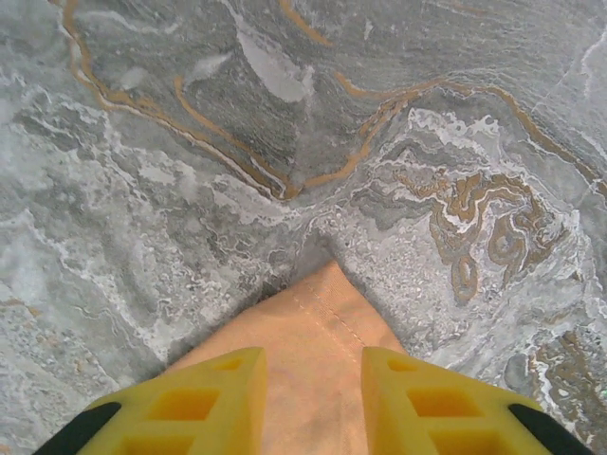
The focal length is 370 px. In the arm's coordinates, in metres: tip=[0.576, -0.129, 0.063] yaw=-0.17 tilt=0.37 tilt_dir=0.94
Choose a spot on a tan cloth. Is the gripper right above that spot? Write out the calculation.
Tan cloth: pixel (313, 327)
Where the gripper would land: (296, 320)
Error right in the image ≈ 0.005 m
Error up in the image ≈ -0.002 m
Image right, in the arm's axes = (cos(yaw), sin(yaw)) = (cos(-0.17), sin(-0.17)) = (0.986, -0.169)
Image up, in the arm's axes = (-sin(yaw), cos(yaw)) = (0.169, 0.986)
Move = error right × image right + error up × image up = 0.005 × (0.986, -0.169) + (-0.002) × (0.169, 0.986) = (0.005, -0.003) m
Goal = tip + move = (0.576, -0.129) + (0.005, -0.003) = (0.581, -0.132) m
Distance to move = √(0.005² + (-0.003)²) = 0.006 m
Lined up (within 0.02 m)? 0.006 < 0.02, so yes
